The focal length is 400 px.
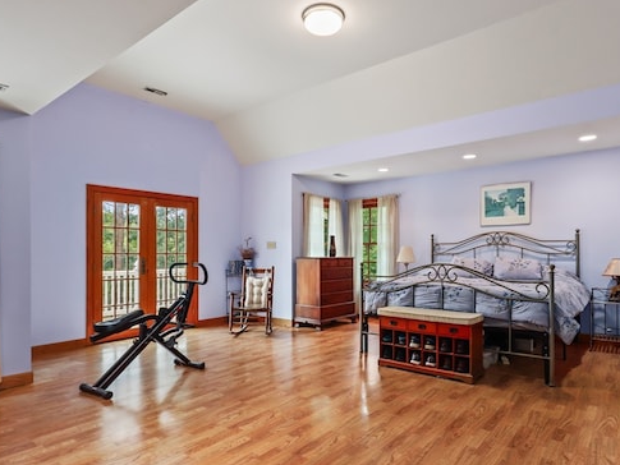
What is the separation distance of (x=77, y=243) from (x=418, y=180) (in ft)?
17.7

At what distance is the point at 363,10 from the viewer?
3391mm

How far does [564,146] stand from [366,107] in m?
2.62

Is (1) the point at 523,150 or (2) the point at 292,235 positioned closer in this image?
(1) the point at 523,150

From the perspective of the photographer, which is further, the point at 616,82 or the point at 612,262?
the point at 612,262

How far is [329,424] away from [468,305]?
211 cm

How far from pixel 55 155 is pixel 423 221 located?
558 cm

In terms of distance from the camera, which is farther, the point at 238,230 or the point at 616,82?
the point at 238,230

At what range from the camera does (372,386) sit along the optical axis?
365cm

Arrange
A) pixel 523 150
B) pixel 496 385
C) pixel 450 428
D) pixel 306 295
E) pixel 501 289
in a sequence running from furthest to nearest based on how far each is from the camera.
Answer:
pixel 306 295 → pixel 523 150 → pixel 501 289 → pixel 496 385 → pixel 450 428

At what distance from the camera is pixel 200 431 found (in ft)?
9.30

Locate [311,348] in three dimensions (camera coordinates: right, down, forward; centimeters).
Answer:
(3, 149, 517)

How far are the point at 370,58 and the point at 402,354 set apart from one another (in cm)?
317

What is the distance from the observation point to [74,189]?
5.42 metres

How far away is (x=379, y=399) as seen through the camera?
10.9 feet

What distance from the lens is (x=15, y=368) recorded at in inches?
152

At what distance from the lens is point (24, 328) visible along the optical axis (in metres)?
3.93

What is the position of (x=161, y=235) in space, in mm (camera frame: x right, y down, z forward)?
(-2286, 49, 6353)

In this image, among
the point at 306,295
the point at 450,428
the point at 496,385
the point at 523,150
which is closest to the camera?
the point at 450,428

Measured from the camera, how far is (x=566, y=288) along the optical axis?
4358 millimetres

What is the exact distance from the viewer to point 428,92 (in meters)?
4.69

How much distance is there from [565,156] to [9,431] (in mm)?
6766

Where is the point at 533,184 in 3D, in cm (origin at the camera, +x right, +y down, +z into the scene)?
(335, -72, 581)
